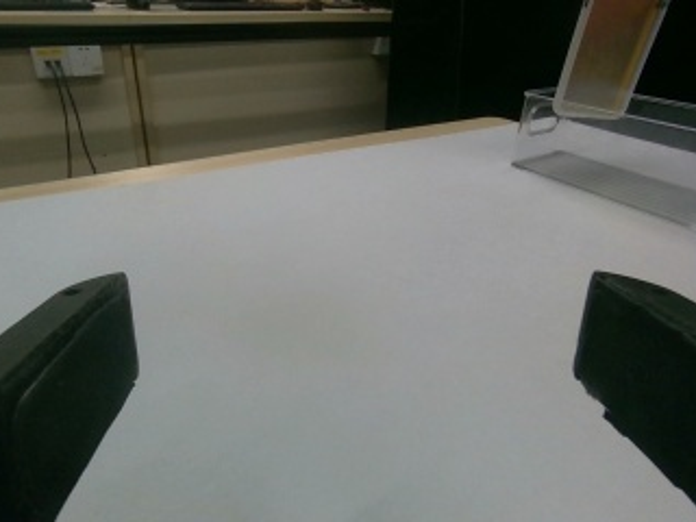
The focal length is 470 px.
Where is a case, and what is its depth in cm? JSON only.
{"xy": [610, 53], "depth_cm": 42.6}
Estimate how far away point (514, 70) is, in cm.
123.6
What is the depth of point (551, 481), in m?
0.18
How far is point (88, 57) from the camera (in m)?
1.27
